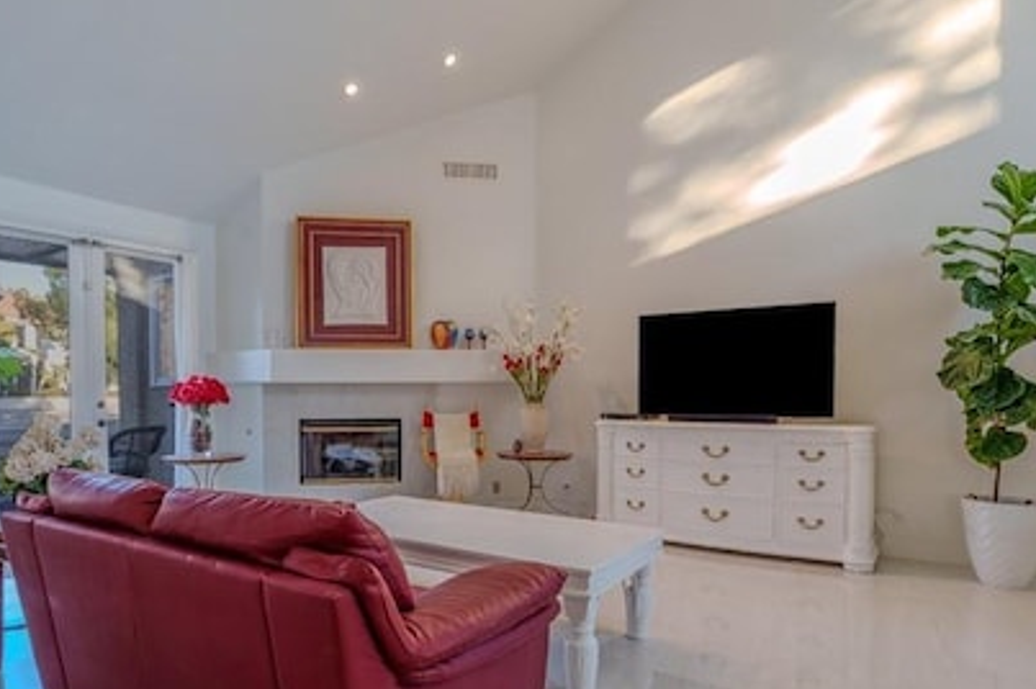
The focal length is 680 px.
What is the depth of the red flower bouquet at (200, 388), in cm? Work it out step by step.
Edges: (169, 393), (230, 392)
Actual size ≈ 40.8 cm
Size in pixels = √((230 − 169)² + (393 − 392)²) = 61 px
Depth = focal length × actual size / size in pixels = 680 × 40.8 / 61 = 454.8 cm
